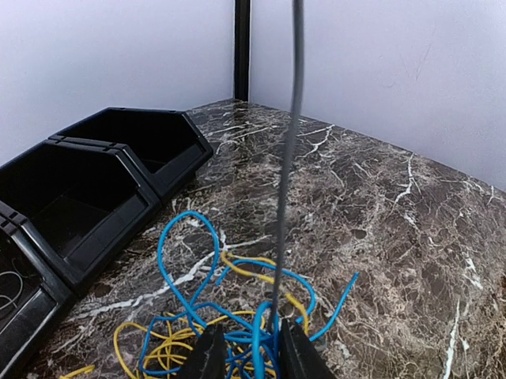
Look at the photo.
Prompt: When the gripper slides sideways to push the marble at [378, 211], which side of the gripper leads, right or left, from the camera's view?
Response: right

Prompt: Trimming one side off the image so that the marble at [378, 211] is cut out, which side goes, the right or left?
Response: right

